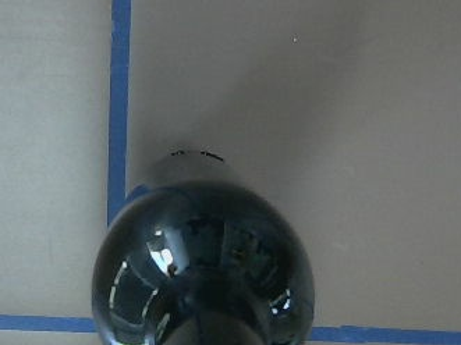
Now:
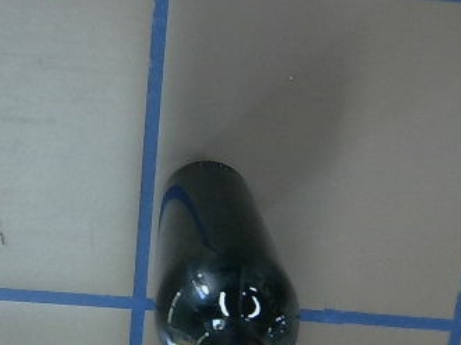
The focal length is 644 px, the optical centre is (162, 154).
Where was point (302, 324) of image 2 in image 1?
out of view
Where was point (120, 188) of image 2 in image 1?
[82, 186]
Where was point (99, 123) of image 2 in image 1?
[51, 105]
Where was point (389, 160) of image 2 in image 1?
[421, 141]
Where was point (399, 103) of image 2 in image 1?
[433, 68]
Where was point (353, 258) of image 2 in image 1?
[376, 264]
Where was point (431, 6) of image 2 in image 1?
out of view
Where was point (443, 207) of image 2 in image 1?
out of view
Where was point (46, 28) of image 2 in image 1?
out of view
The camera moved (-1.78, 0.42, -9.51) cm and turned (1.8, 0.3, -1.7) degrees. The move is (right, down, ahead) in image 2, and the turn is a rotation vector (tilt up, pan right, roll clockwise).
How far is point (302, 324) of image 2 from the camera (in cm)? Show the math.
Match in image 1: out of view, so can't triangulate
Depth by eye ≈ 48.4 cm
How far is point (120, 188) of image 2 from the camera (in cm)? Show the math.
Match in image 1: (82, 186)
Lens distortion: small
Without the rotation = (82, 186) rotated by (-1.8, -0.3, 1.7) degrees = (77, 204)
Disparity in x = 77 − 120 = -43 px
Pixels from centre = 77 − 162 = -85 px
Depth = (focal length × move right − pixels from centre × move ahead) ÷ disparity = (644 × (-1.78) − (-85) × (-9.51)) ÷ (-43) = (-1146.32 − 808.35) ÷ (-43) = -1954.67 ÷ (-43) = 45.5 cm
